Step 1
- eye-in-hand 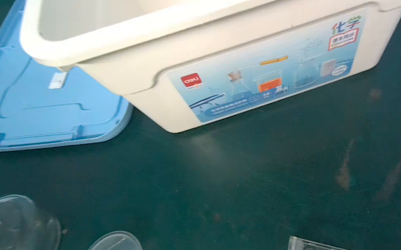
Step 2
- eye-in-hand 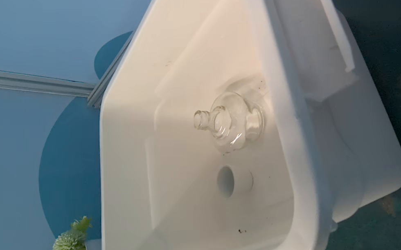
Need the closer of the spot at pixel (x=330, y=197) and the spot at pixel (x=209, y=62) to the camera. spot at pixel (x=330, y=197)
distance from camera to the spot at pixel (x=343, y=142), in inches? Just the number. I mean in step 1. 10.9
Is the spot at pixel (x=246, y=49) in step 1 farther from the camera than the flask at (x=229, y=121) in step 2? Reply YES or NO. NO
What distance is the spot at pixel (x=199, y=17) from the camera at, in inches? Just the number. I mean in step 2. 11.2
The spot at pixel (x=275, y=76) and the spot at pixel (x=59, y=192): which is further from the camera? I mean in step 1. spot at pixel (x=59, y=192)
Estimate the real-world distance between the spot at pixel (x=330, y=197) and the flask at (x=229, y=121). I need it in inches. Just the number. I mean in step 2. 11.5
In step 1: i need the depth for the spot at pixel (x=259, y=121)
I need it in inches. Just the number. 12.6
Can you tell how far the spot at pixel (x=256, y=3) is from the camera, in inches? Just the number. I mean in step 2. 5.8
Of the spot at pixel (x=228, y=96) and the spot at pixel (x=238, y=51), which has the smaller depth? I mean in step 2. spot at pixel (x=238, y=51)
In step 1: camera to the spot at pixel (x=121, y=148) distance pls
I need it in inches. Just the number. 14.4
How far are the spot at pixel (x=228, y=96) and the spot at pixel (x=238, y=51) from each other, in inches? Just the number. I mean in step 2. 3.3
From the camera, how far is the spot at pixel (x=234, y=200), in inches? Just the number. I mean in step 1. 11.5
